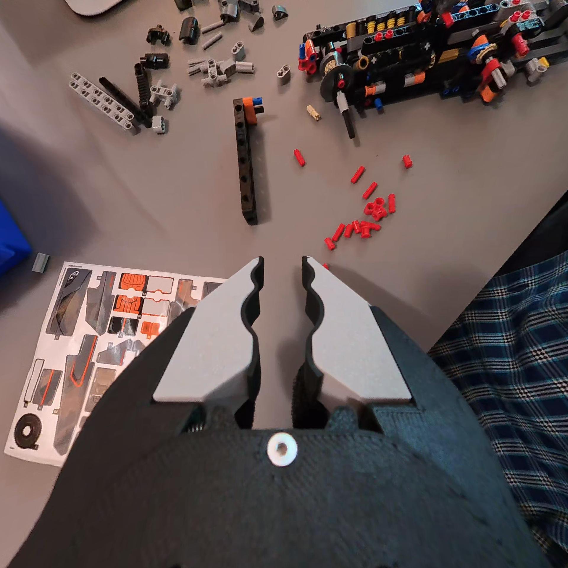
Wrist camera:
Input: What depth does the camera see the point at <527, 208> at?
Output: 188 millimetres.
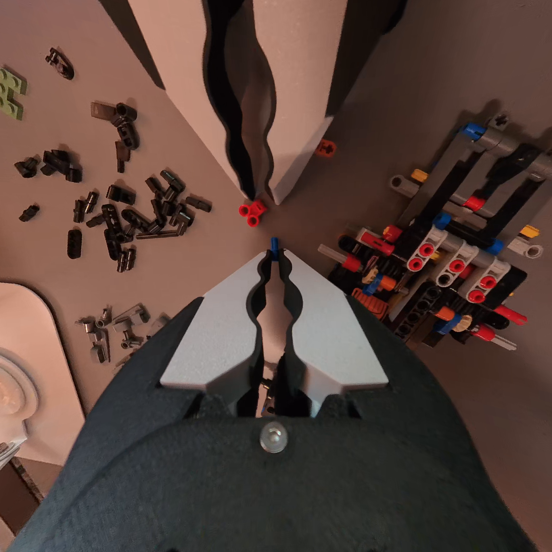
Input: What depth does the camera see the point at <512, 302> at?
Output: 144 millimetres.
